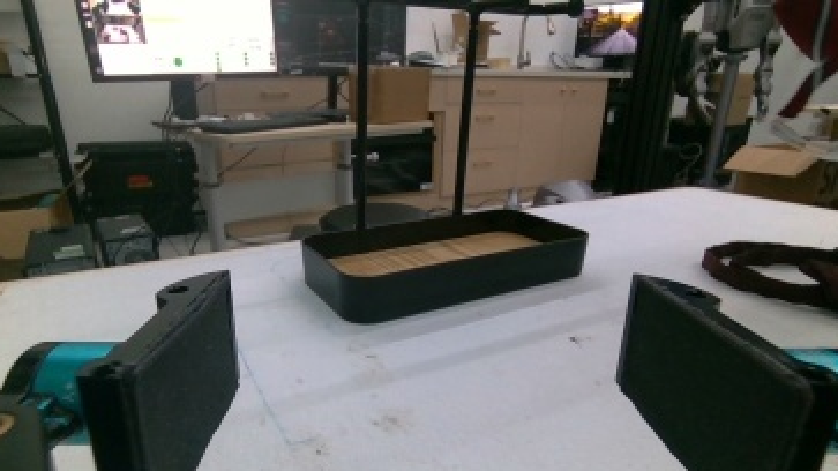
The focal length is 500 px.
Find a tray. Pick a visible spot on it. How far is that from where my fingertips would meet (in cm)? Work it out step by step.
Where the fingertips would meet: pixel (421, 310), depth ≈ 11.4 cm
Tray: pixel (435, 268), depth ≈ 30.7 cm
Ahead = object depth - fingertip depth = 30.7 - 11.4 = 19.3 cm
Right of the fingertips ≈ 2.5 cm
Down from the fingertips ≈ -1.2 cm
Distance = sqrt(ahead^2 + right^2 + down^2) = sqrt(19.3^2 + 2.5^2 + (-1.2)^2) = 19.5 cm
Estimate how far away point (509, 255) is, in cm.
33.2
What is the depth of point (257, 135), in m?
1.387
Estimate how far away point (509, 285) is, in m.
0.340
